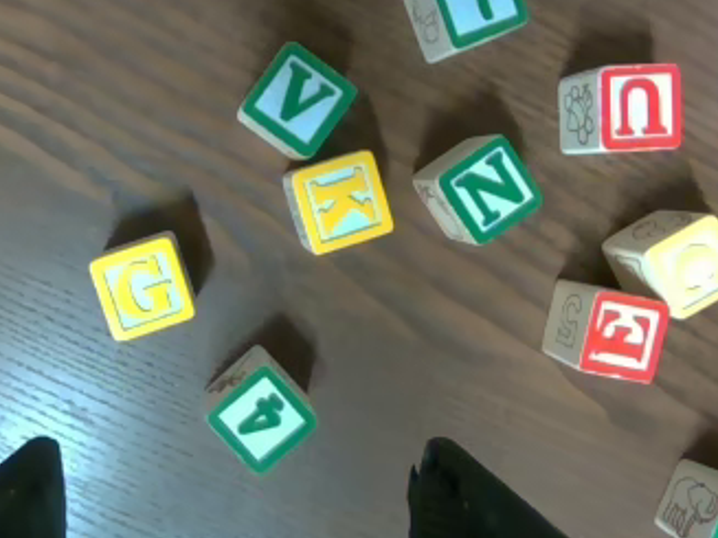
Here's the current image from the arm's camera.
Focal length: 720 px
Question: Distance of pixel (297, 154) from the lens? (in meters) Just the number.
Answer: 0.248

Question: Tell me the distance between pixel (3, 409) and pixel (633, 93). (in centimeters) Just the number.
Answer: 26.3

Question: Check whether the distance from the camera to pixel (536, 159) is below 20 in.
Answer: yes

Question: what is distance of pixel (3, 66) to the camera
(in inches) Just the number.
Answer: 9.7

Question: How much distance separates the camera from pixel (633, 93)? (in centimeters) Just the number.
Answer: 27.0

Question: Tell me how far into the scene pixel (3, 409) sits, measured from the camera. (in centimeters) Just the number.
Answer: 26.3

